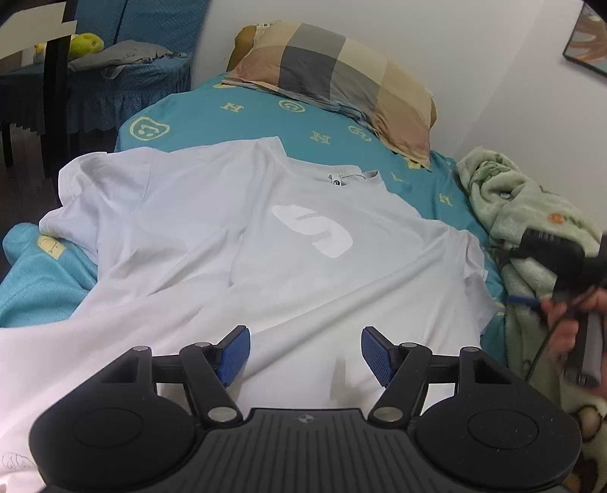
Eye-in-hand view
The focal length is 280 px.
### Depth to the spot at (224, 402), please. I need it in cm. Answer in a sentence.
From where the picture was taken, the spot at (224, 402) is about 6cm away.

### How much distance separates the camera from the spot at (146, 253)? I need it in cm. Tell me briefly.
The depth of the spot at (146, 253) is 20cm.

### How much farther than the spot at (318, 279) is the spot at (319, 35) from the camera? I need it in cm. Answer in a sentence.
From the viewpoint, the spot at (319, 35) is farther than the spot at (318, 279) by approximately 46cm.

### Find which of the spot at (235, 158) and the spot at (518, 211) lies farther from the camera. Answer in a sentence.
Between the spot at (235, 158) and the spot at (518, 211), the more distant from the lens is the spot at (518, 211).

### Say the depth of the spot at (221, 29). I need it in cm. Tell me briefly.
The spot at (221, 29) is at a depth of 80cm.

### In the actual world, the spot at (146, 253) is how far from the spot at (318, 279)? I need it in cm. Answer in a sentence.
The 3D distance between the spot at (146, 253) and the spot at (318, 279) comes to 15cm.

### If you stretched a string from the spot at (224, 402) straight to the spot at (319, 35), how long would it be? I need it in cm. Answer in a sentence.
A string stretched from the spot at (224, 402) to the spot at (319, 35) would measure 106cm.

